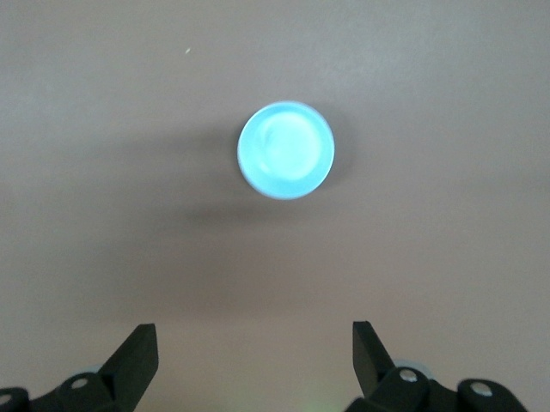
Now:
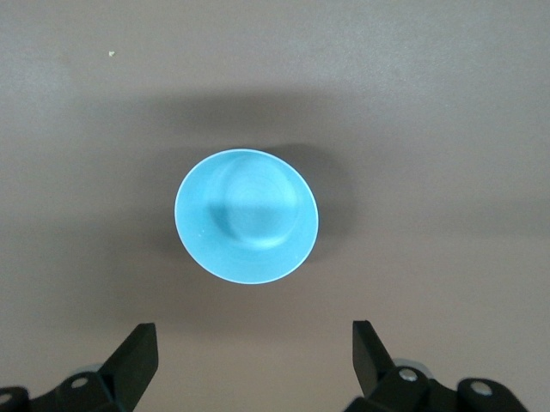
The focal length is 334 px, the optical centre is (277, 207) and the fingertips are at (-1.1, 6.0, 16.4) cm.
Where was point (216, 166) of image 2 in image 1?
[260, 122]
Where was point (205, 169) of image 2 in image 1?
[253, 124]
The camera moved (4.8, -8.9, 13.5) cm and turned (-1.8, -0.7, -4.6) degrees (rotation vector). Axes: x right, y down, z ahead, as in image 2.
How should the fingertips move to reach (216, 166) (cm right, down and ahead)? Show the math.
Same point in image 1: (260, 122)
Lens distortion: small
Corrected for the turn = (260, 122) rotated by (1.8, 0.7, 4.6) degrees = (271, 110)
Disparity in y = 110 - 166 = -56 px
Pixels from centre = 110 - 207 = -97 px
Depth = (focal length * move down - pixels from centre * move ahead) / disparity = (334 * (-8.9) - (-97) * 13.5) / (-56) = (-2972.6 - (-1309.5)) / (-56) = -1663.1 / (-56) = 29.7 cm
Right of the camera = (x - centre x) * depth / focal length = (216 - 277) * 29.7 / 334 = -5.4 cm
Down from the camera = (y - centre y) * depth / focal length = (166 - 207) * 29.7 / 334 = -3.6 cm
From the fingertips = (right, down, depth) - fingertips = (-5.4, -3.6, 29.7) - (-1.1, 6.0, 16.4) = (-4.3, -9.6, 13.3) cm
Between the fingers? no
